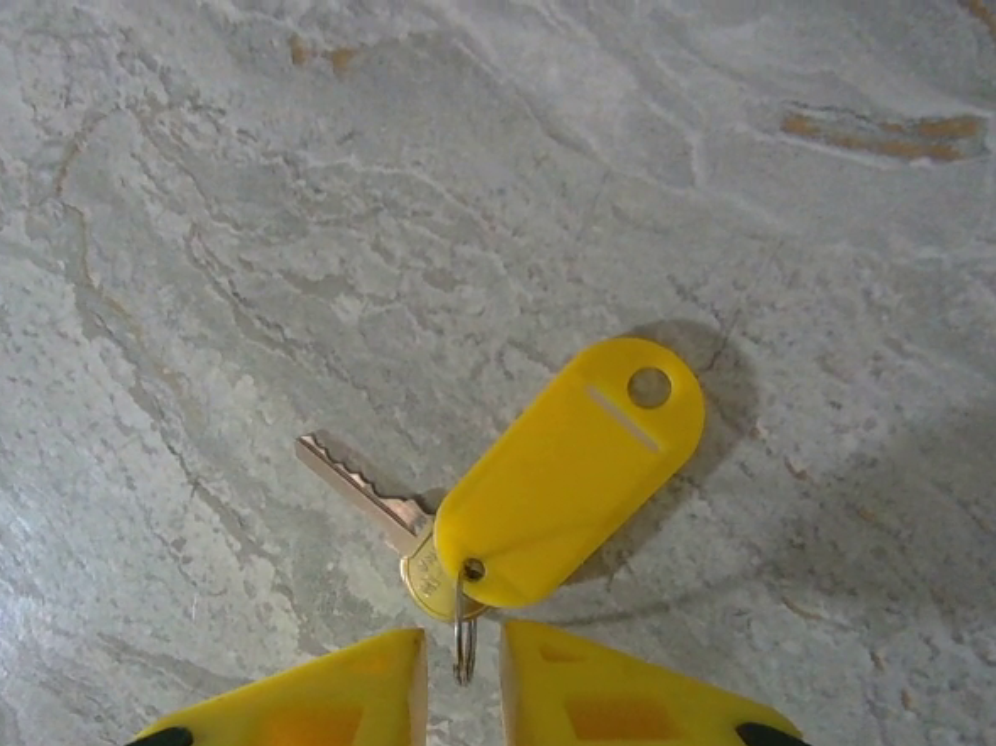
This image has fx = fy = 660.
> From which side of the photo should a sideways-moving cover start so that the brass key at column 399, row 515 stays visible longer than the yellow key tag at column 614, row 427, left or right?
right
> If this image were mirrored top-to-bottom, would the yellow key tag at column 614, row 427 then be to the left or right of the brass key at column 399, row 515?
right
